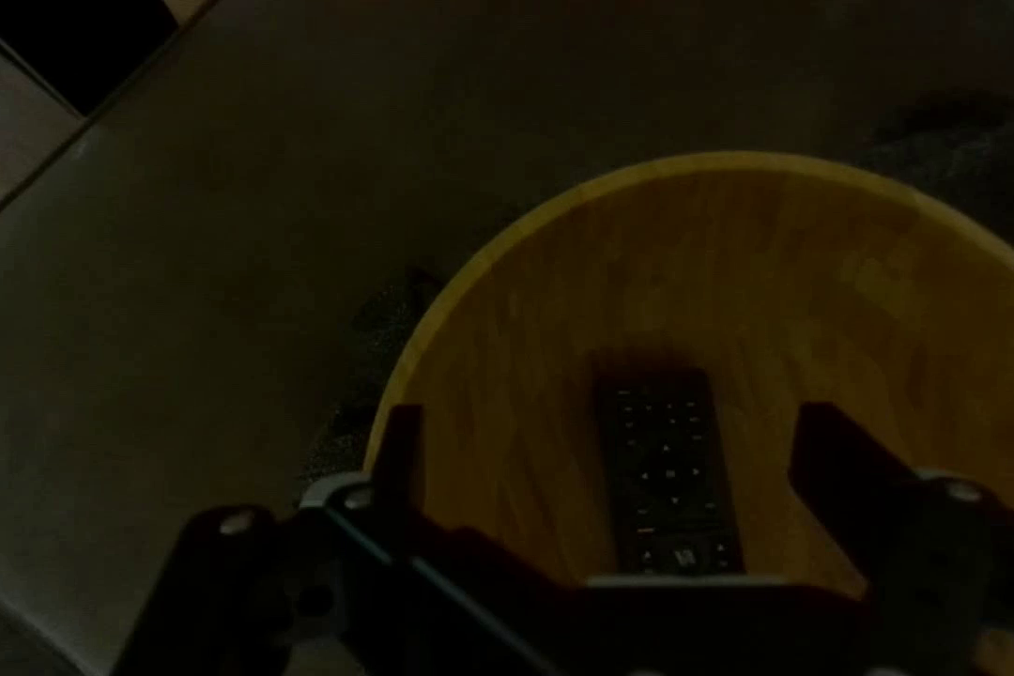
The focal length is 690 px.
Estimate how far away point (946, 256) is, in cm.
25.9
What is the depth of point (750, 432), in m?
0.35
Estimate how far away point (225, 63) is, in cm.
47.0
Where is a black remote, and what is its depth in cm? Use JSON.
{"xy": [668, 469], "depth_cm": 32.5}
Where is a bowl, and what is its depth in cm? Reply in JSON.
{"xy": [724, 162], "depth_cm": 24.9}
